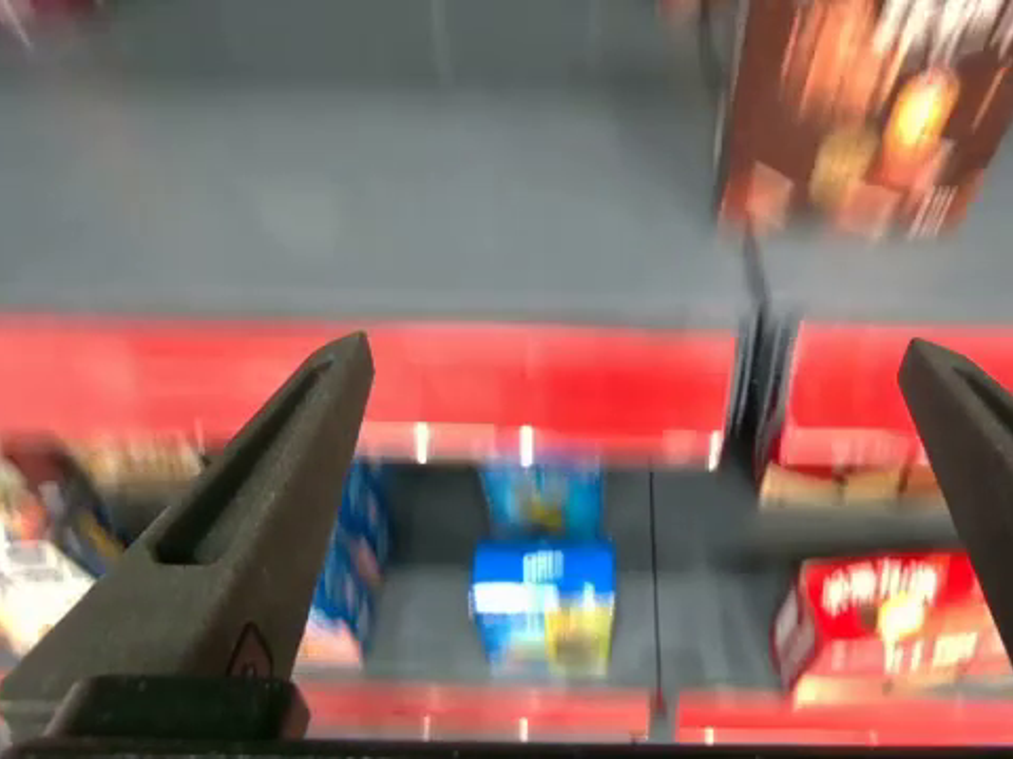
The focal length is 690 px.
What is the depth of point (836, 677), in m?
0.51
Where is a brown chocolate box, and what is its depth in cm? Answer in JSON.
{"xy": [883, 83], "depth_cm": 22.3}
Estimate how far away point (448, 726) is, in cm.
58.5
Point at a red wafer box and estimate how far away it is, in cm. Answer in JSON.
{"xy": [883, 623], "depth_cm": 47.4}
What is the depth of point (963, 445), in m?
0.10
